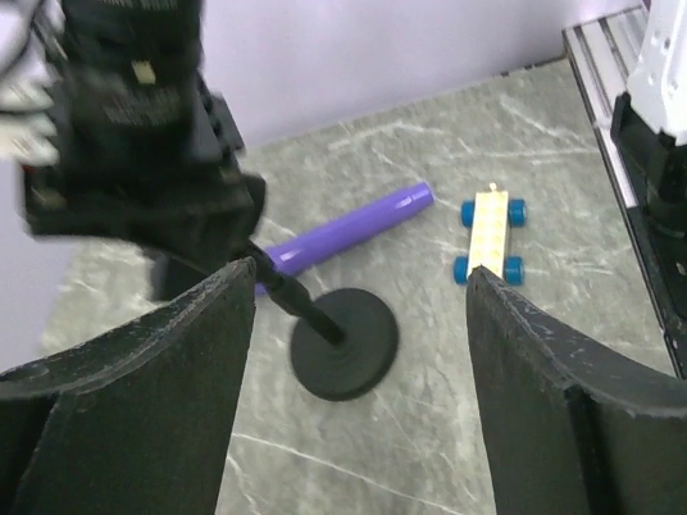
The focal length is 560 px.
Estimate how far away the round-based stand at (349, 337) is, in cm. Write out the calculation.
Real span ≈ 11.1 cm
Endpoints: (306, 390), (382, 299)
Apparent span = sqrt((382 - 306)^2 + (390 - 299)^2) = 119 px
Distance = focal length * real span / apparent span = 560 * 11.1 / 119 = 52.2 cm
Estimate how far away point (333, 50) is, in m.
0.69
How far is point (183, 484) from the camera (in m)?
0.10
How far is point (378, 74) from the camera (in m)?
0.72
